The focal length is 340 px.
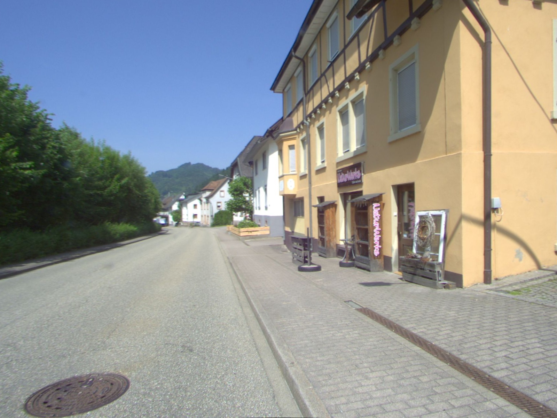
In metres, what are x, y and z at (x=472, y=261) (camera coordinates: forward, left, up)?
(6.03, -3.45, -0.90)

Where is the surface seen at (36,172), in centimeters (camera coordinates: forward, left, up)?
(1610, 1136, 164)

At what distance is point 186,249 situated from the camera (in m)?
20.1

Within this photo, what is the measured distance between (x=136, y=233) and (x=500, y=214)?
36361 millimetres

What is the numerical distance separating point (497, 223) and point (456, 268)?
106cm

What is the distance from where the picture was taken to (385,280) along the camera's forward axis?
7725mm

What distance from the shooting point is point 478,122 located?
20.0 feet

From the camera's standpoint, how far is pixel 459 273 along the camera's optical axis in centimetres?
613

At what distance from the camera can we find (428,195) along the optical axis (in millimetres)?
6982

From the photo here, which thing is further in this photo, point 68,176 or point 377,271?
point 68,176

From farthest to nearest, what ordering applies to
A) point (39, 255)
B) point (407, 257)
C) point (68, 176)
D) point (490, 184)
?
point (68, 176), point (39, 255), point (407, 257), point (490, 184)

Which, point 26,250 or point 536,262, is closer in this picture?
point 536,262

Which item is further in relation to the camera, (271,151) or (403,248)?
(271,151)

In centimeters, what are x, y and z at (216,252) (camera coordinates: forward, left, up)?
(1849, 334, -225)

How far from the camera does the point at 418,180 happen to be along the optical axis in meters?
7.29

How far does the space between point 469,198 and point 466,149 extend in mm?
819

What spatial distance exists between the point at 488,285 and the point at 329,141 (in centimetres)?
793

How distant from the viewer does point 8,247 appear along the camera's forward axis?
13.5m

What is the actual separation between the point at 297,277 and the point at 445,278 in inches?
133

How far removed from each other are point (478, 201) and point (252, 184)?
34767 mm

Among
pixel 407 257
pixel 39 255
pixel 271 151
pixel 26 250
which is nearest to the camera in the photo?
pixel 407 257

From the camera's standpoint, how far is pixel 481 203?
239 inches

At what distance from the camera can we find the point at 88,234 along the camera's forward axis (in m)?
22.3
